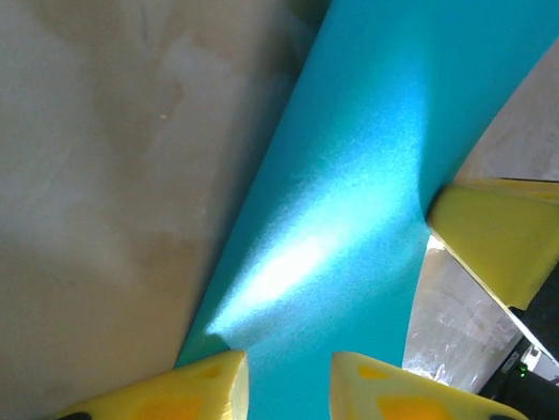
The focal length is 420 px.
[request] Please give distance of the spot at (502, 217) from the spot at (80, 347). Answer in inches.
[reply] roughly 4.5 in
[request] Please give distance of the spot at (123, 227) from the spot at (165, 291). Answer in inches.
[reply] roughly 0.6 in
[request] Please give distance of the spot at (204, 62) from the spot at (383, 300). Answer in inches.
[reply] roughly 4.0 in
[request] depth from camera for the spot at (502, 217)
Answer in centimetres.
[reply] roughly 12.1 cm
